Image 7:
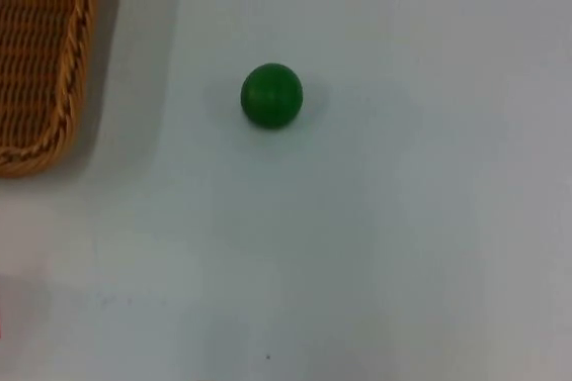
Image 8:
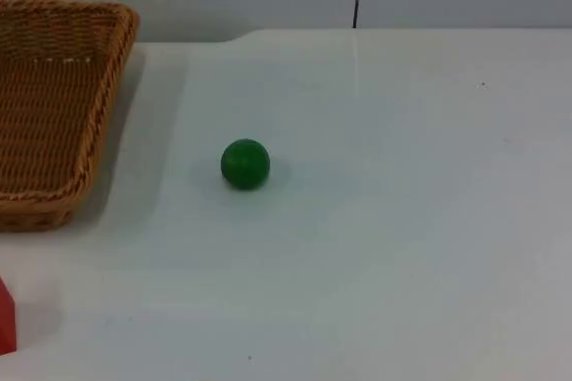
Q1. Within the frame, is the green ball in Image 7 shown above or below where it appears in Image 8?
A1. Above

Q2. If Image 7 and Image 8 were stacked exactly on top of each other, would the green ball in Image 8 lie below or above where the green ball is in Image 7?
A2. Below

